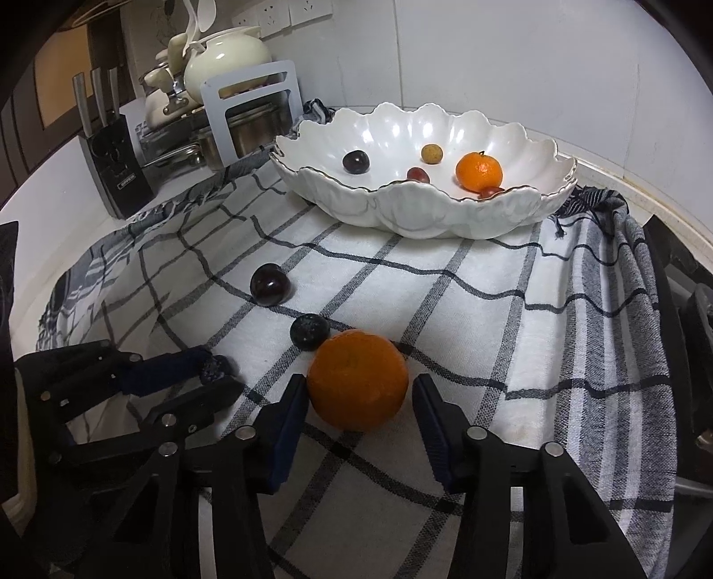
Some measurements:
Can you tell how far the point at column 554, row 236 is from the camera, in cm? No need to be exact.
around 20 centimetres
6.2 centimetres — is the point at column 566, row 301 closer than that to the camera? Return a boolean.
false
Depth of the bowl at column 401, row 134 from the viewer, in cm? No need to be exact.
around 30 centimetres
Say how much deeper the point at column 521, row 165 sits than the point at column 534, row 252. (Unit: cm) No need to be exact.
around 6 centimetres
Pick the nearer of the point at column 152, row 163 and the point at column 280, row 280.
the point at column 280, row 280
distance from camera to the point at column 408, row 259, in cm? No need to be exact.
around 19 centimetres
